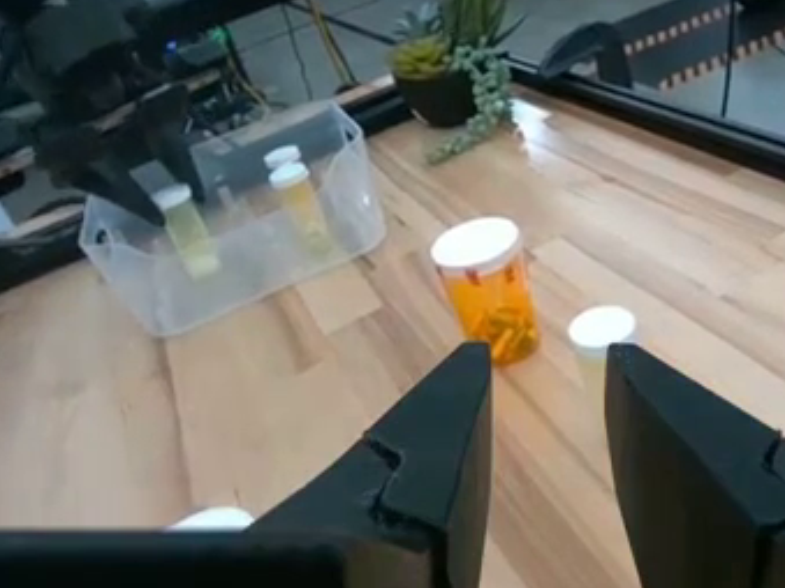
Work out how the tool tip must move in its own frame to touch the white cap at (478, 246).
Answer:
1.6 cm left, 7.8 cm down and 25.6 cm forward
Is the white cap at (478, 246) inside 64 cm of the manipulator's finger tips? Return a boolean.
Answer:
True
